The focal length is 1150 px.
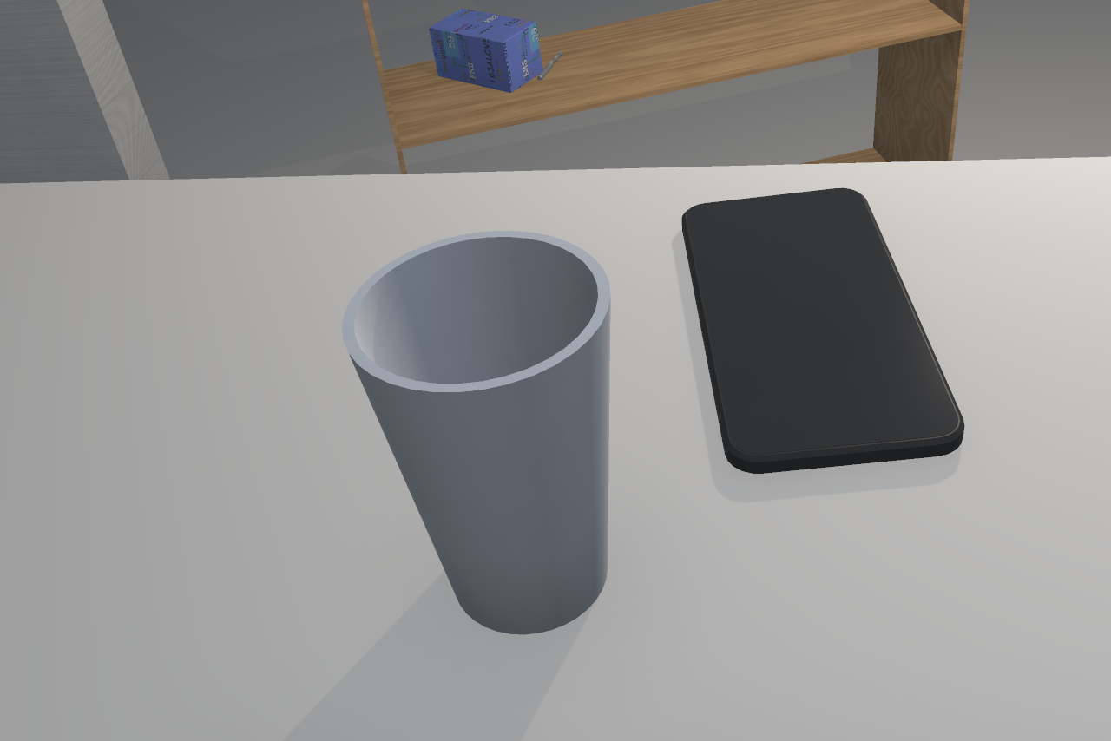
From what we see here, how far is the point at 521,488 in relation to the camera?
27.9 centimetres

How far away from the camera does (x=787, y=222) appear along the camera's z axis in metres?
0.46

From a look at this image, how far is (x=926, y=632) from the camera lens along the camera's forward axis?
308mm

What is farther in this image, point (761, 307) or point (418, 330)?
point (761, 307)

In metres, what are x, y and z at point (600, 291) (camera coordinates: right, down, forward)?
(0.011, -0.019, 0.277)

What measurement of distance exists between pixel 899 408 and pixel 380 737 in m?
0.19

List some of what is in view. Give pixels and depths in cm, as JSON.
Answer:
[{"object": "phone", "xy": [812, 336], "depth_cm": 39.8}]

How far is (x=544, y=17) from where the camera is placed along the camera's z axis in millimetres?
2289

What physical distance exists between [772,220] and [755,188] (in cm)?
4.1

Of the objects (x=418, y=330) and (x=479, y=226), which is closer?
(x=418, y=330)

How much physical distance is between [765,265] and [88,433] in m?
0.26

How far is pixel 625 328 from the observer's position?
1.404 ft

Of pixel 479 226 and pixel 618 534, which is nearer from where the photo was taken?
pixel 618 534

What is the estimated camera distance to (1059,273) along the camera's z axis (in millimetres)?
421

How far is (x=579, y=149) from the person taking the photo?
6.064 feet

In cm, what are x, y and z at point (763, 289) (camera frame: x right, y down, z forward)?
(7.7, -3.0, 42.2)

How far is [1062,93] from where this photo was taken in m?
1.80

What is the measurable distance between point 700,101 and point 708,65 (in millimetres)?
551
